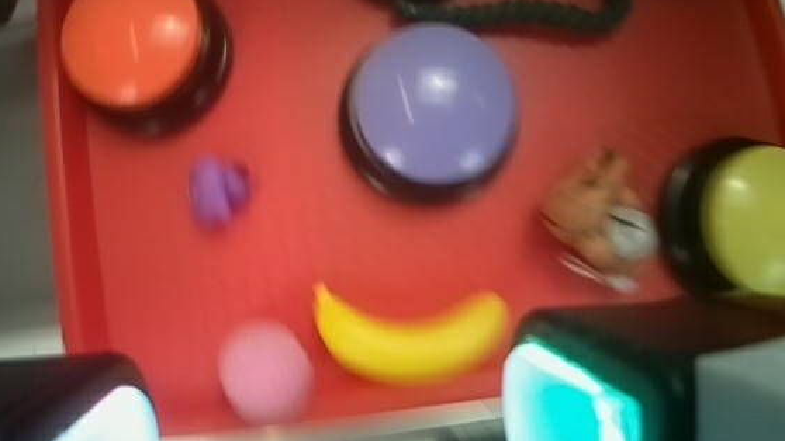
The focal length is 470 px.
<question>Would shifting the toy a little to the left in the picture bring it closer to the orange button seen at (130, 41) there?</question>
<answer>yes</answer>
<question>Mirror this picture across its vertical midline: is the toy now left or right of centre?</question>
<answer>left</answer>
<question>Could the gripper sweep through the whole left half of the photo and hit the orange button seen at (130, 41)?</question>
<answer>yes</answer>
